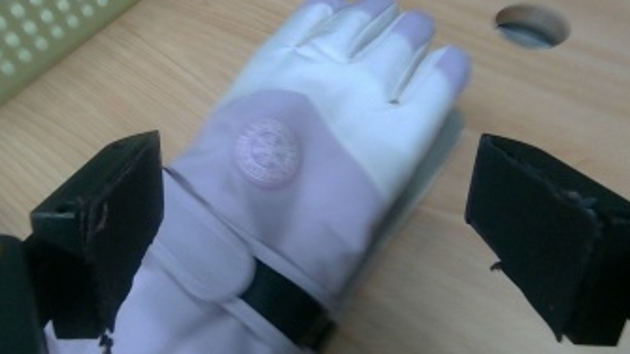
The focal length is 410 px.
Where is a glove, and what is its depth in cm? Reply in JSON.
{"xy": [287, 181], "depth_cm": 16.9}
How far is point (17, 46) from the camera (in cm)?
29.3
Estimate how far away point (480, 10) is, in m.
0.32
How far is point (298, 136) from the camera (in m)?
0.18
